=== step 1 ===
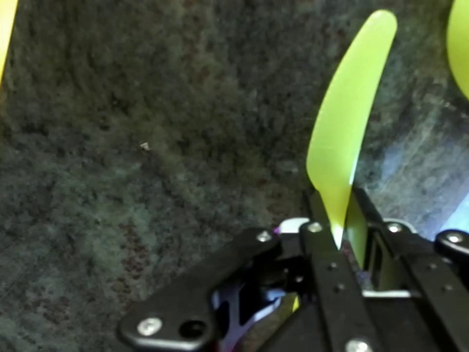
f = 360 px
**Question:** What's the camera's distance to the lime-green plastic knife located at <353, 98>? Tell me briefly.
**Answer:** Roughly 14.5 cm.

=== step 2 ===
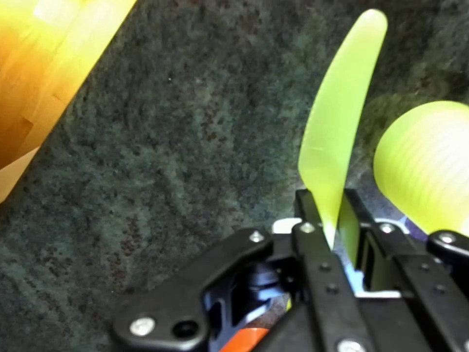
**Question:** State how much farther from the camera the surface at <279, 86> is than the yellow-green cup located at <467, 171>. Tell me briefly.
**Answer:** That's about 5.7 cm.

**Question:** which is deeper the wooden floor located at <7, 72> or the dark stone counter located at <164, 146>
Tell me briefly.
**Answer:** My answer is the wooden floor.

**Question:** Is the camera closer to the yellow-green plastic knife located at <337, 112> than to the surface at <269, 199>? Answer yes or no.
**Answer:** Yes.

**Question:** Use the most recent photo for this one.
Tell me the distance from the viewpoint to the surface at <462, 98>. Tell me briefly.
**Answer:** Around 21.2 cm.

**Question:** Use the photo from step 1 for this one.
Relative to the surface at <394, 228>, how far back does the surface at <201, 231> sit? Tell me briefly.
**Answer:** Around 5.6 cm deeper.

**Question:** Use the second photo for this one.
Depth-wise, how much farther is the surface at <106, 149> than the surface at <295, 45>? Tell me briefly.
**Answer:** by 3.1 cm

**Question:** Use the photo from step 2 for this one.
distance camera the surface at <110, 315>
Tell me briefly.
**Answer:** About 29.3 cm from the camera.

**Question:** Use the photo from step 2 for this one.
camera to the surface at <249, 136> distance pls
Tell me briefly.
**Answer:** That's 22.7 cm.

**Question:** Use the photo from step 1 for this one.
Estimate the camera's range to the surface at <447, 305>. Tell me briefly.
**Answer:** 7.9 cm.

